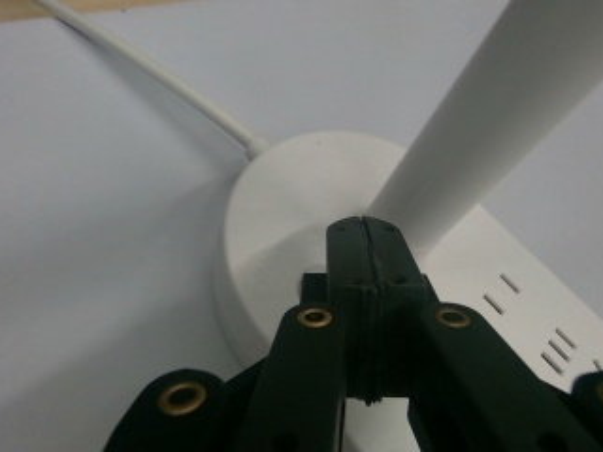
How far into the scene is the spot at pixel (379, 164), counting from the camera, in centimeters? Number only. 14.9
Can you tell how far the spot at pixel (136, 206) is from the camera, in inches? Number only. 5.8
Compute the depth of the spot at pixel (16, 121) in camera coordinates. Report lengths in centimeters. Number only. 15.2
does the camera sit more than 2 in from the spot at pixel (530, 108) Yes
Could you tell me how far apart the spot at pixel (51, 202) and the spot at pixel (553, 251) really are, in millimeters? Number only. 217
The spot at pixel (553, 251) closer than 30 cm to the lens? Yes
